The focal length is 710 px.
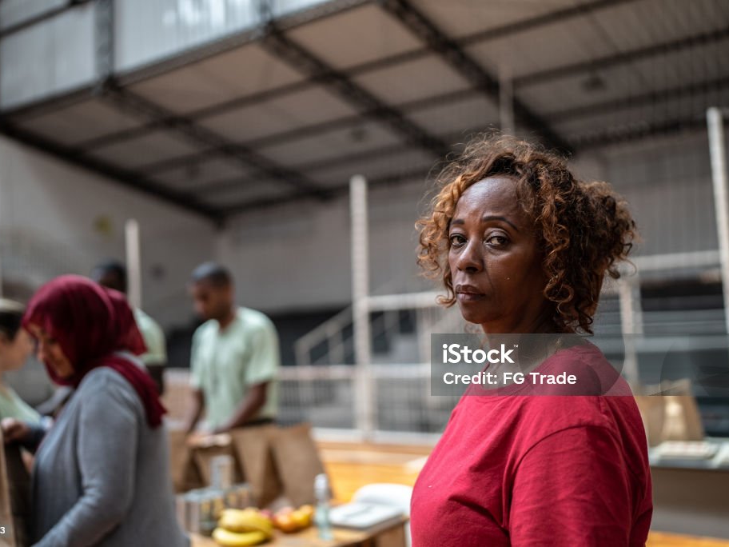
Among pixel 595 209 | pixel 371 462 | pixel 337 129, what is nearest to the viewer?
pixel 595 209

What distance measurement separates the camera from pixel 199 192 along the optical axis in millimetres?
15146

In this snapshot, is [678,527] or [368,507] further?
[678,527]

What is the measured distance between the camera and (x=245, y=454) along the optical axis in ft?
8.90

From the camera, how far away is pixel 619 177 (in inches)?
470

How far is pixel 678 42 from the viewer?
897 centimetres

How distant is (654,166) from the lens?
11592 millimetres

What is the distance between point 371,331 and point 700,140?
628 centimetres

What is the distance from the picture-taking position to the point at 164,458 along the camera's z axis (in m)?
1.62

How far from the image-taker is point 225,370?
11.2 ft

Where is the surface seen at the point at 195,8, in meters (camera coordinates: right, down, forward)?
(-2.34, -3.66, 9.77)

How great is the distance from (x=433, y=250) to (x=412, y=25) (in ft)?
27.8

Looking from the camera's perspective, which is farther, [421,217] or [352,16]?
[352,16]

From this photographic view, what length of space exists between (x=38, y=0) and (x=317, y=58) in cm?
516

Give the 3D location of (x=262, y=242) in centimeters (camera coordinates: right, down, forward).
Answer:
(-229, -69, 1588)

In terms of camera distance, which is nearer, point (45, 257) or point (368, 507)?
point (368, 507)

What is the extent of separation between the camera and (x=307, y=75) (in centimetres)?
1028

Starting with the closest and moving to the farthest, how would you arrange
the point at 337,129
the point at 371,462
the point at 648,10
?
1. the point at 371,462
2. the point at 648,10
3. the point at 337,129

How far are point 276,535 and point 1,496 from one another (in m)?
0.80

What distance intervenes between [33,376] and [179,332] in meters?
6.41

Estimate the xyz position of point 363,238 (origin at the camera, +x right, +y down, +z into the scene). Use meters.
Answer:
(-0.01, -0.30, 6.20)

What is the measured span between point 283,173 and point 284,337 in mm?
3251

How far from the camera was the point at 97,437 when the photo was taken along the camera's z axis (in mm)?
1467
